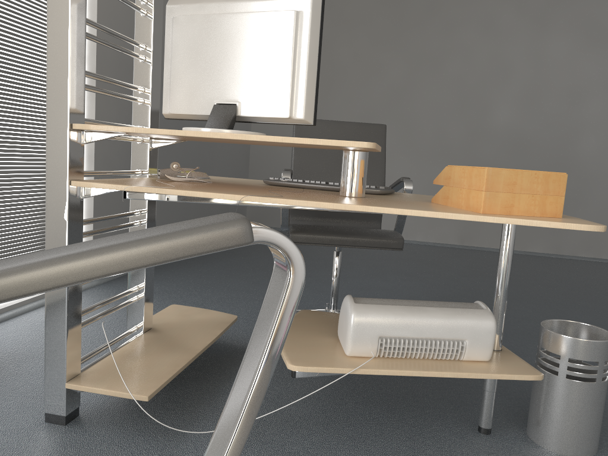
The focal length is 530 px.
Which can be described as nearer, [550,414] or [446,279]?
[550,414]

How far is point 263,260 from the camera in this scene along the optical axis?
4281 millimetres

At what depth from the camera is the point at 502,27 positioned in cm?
541

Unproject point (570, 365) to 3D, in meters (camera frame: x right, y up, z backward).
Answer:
(0.80, -0.41, -1.57)

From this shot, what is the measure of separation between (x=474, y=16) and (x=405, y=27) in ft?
2.30

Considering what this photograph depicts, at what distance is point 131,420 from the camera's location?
1.63m

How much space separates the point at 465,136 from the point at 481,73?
66cm

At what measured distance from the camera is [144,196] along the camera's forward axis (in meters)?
1.47

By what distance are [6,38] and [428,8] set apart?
4.35 metres

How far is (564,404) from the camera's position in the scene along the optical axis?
1.59 metres

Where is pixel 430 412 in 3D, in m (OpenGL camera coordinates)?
(0.44, -0.64, -1.82)

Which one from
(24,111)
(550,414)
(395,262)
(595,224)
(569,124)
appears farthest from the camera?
(569,124)

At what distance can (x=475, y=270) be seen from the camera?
177 inches

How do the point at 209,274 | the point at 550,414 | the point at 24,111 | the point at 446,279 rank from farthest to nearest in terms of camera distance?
the point at 446,279 > the point at 209,274 > the point at 24,111 > the point at 550,414

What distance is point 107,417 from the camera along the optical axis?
5.36 feet

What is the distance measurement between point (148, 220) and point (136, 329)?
420 millimetres

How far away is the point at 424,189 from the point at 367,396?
411cm

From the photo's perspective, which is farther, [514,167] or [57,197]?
[514,167]

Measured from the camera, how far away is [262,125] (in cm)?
601

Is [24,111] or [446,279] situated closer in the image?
[24,111]

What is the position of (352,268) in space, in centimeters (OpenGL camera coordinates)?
(39, -32, -420)

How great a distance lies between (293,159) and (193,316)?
935 millimetres

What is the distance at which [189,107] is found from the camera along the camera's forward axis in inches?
63.1
